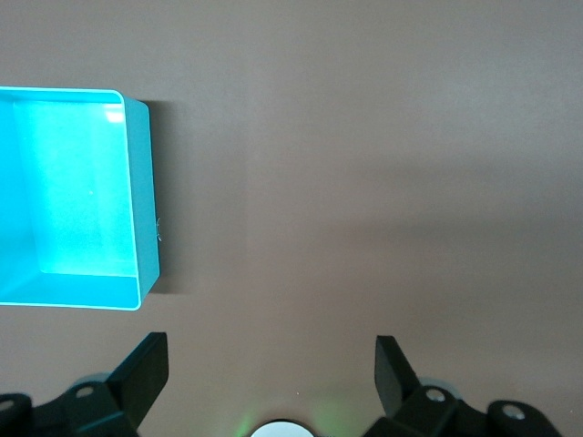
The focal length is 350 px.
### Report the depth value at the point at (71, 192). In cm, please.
Roughly 59.9 centimeters from the viewpoint.

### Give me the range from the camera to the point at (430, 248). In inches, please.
It's about 23.9 inches away.

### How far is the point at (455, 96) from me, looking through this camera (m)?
I'd estimate 0.546 meters.

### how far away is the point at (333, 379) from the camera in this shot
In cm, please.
About 67.7 centimeters.

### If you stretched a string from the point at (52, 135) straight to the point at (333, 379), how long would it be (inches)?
Roughly 25.9 inches.

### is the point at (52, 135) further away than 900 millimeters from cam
No.

